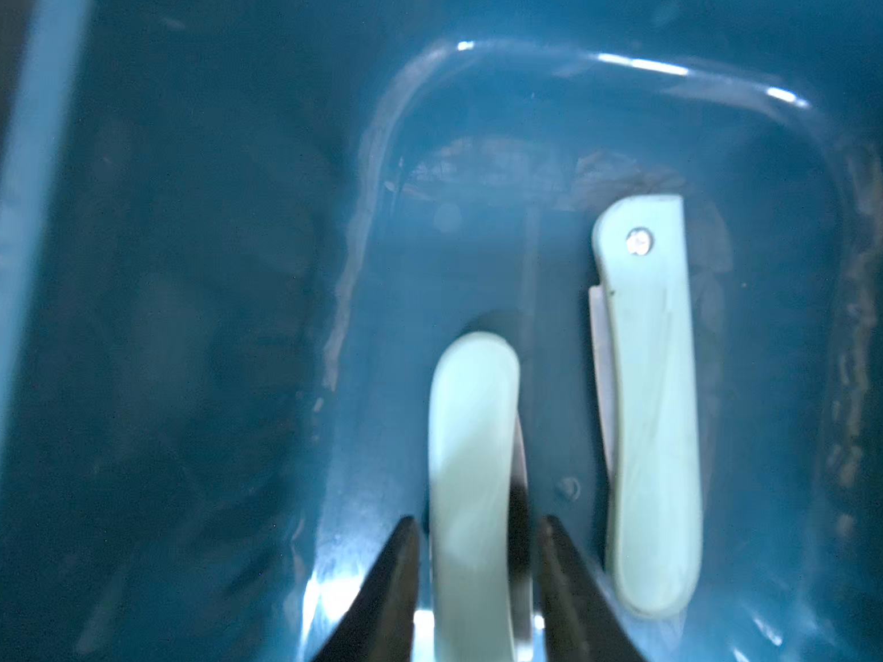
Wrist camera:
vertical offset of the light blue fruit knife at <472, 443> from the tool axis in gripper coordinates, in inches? You'd move 0.9 inches up.
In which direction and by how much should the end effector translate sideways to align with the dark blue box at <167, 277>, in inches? 1.8 inches to the left, roughly.
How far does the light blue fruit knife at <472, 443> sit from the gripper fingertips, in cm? About 2.4 centimeters straight-line.
